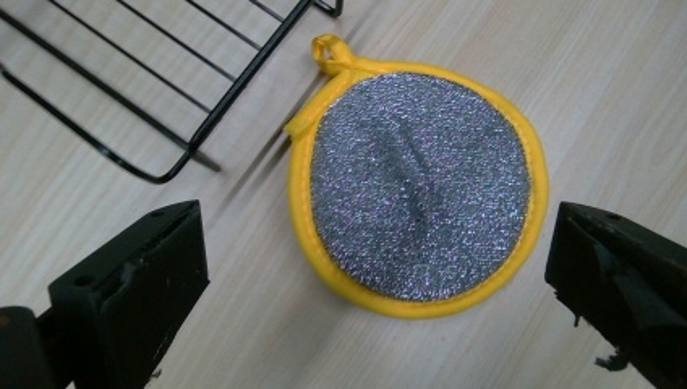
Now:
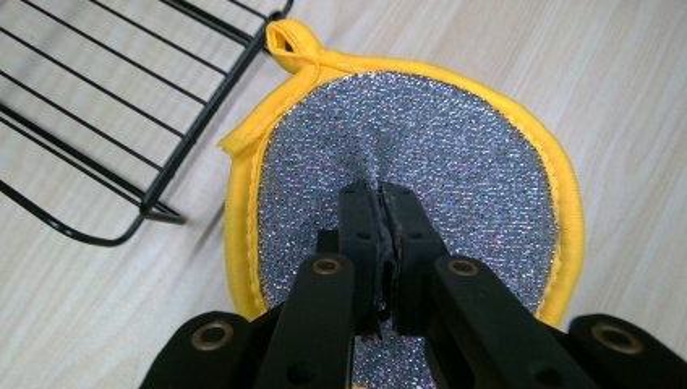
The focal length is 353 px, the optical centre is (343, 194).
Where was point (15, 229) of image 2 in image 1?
[39, 160]
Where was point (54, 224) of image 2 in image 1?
[105, 151]
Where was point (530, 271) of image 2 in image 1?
hidden
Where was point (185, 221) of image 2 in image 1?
[220, 168]
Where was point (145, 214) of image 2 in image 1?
[192, 154]
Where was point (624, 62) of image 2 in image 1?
[664, 54]
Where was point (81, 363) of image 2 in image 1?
hidden
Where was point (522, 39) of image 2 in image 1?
[568, 20]
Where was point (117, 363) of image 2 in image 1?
hidden
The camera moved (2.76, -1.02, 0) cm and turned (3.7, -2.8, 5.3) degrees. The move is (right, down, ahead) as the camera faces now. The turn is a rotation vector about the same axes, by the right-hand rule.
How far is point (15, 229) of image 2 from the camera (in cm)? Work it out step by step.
Same point in image 1: (39, 160)
Lens distortion: small
Without the rotation = (39, 160) rotated by (-3.7, 2.8, -5.3) degrees = (68, 210)
Parallax in x = 68 - 15 = 53 px
Pixels from centre = 68 - 343 = -275 px
Depth = (focal length * move right - pixels from centre * move ahead) / parallax = (353 * 2.76 - (-275) * 0) / 53 = (974.28 - 0) / 53 = 974.28 / 53 = 18.4 cm
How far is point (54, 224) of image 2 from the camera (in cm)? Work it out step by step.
Same point in image 1: (105, 151)
Lens distortion: small
Without the rotation = (105, 151) rotated by (-3.7, 2.8, -5.3) degrees = (128, 195)
Parallax in x = 128 - 54 = 74 px
Pixels from centre = 128 - 343 = -215 px
Depth = (focal length * move right - pixels from centre * move ahead) / parallax = (353 * 2.76 - (-215) * 0) / 74 = (974.28 - 0) / 74 = 974.28 / 74 = 13.2 cm
